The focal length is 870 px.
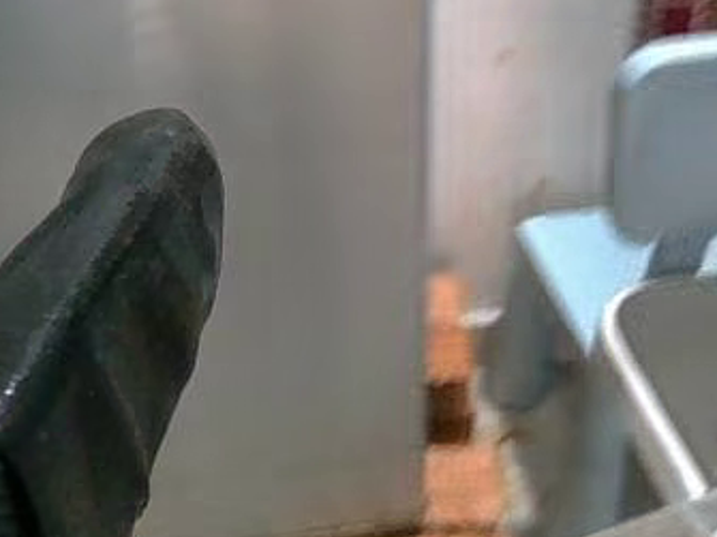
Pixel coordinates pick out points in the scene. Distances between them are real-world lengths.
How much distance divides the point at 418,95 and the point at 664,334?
0.996 feet

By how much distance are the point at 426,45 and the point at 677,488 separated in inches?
13.73

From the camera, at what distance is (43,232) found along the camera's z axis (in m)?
0.078

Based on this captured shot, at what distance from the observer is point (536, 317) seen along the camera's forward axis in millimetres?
1068

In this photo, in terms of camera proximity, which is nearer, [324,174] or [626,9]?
[324,174]

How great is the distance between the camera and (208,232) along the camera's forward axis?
98mm

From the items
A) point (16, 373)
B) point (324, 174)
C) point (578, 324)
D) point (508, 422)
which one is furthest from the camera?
point (508, 422)

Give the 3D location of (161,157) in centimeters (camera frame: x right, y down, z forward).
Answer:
(-2.1, -1.2, 9.2)

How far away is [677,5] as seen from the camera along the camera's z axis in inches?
36.04

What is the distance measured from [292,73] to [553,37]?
20.66 inches

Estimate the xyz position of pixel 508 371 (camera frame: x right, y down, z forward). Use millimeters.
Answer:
(200, 135, 1160)

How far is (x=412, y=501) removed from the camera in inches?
30.72

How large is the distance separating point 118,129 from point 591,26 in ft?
3.100

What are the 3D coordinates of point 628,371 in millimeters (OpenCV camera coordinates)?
(209, 79, 671)

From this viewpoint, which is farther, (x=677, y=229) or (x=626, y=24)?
(x=626, y=24)

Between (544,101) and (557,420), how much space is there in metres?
0.405

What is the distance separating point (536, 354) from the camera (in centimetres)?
109.9

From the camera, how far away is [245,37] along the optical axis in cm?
52.1

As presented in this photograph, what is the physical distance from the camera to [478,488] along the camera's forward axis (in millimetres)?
843

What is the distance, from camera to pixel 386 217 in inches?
23.85

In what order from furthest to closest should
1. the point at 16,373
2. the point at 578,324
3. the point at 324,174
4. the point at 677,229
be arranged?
the point at 578,324, the point at 677,229, the point at 324,174, the point at 16,373

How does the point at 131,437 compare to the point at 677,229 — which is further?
the point at 677,229
